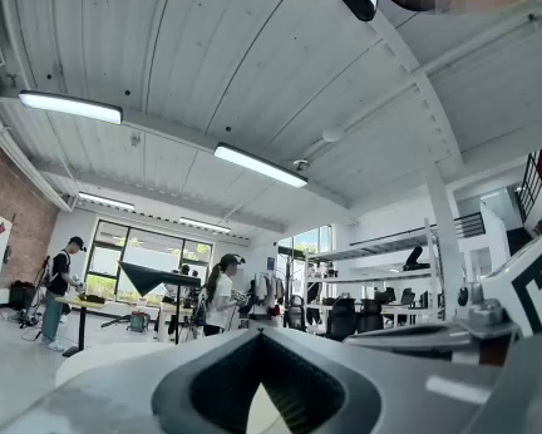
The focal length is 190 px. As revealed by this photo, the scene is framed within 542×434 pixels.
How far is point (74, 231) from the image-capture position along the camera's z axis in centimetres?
299.9

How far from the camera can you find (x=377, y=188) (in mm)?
2711

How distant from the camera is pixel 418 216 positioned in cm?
560.4

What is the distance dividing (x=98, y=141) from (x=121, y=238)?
2.777m

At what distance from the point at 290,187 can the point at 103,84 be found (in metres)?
2.550

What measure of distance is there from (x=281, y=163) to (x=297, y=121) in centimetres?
67.0

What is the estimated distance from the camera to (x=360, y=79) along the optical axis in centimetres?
127.9

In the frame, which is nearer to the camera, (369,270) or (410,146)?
(410,146)

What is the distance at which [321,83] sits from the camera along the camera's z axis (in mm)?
1352

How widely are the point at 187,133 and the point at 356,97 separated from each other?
1.600 metres

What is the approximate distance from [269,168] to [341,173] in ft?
3.682

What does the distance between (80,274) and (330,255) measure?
16.813 feet

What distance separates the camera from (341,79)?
51.31 inches

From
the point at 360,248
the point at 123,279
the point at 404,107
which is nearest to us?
the point at 404,107

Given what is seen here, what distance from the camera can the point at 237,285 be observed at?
184.19 inches

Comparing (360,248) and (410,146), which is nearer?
(410,146)

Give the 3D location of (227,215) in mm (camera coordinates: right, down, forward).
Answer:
(-808, -39, 3482)

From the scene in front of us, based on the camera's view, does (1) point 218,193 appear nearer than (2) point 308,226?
Yes

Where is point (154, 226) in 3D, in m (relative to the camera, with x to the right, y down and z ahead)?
(-2.852, 0.207, 4.158)

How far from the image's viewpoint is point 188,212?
3860 mm

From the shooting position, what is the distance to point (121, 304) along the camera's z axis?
325.7 centimetres

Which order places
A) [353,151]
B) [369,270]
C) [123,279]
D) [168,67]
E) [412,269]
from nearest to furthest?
[168,67] < [412,269] < [353,151] < [123,279] < [369,270]

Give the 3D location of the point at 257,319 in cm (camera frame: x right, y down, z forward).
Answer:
(-32.8, 286.2, 485.9)
